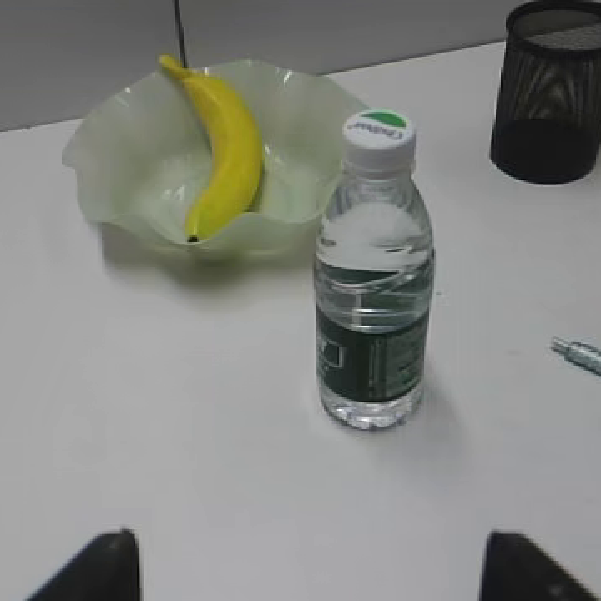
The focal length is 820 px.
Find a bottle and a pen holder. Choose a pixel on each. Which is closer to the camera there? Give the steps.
Bottle: pixel (373, 284), depth ≈ 37.6 cm
Pen holder: pixel (560, 87), depth ≈ 55.3 cm
Depths: 37.6 < 55.3
Closer: bottle
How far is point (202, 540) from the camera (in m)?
0.409
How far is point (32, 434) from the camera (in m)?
0.459
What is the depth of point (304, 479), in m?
0.431
